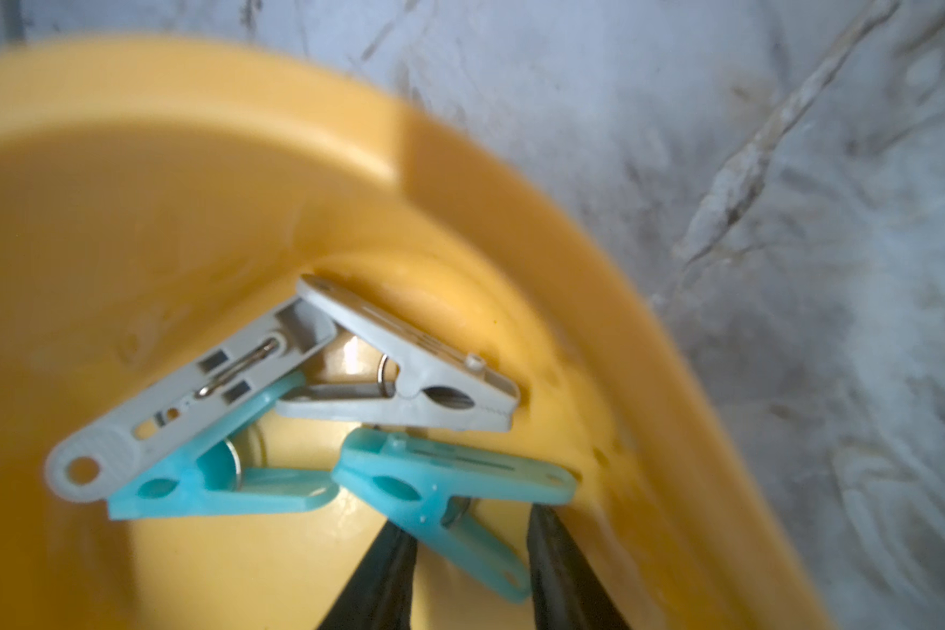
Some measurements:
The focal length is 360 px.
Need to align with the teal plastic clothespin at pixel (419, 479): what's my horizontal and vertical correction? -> You'd go 1.4 cm left and 1.9 cm up.
